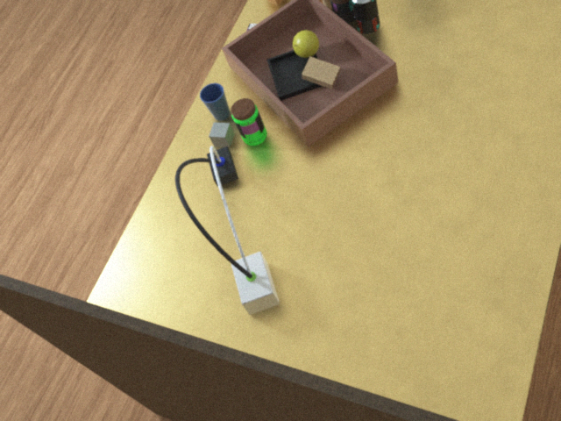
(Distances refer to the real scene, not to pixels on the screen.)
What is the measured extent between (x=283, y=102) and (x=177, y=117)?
3.319 feet

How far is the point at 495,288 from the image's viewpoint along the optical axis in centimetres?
144.5

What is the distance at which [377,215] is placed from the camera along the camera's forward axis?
5.264 ft

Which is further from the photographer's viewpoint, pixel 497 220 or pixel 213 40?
pixel 213 40

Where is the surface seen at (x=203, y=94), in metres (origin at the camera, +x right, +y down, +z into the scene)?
(-0.207, -0.313, 1.833)

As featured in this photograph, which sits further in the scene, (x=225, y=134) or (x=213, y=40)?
(x=213, y=40)

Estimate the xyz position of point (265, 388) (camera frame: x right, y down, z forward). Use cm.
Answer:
(-2.4, 28.3, 108.5)

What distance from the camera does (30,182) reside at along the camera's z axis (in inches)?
109.17

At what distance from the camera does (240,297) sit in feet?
4.946

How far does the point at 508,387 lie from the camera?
1.337 metres

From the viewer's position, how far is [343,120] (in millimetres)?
1767

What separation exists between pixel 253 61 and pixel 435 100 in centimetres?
54.1

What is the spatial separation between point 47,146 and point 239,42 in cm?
129.2

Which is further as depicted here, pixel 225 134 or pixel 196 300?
pixel 225 134

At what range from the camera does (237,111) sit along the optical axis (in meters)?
1.709

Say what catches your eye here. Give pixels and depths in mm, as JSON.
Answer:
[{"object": "cup", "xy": [216, 101], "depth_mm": 1794}, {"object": "jar", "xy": [249, 122], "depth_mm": 1713}]

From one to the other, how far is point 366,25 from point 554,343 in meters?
1.052

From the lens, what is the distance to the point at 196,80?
2848mm
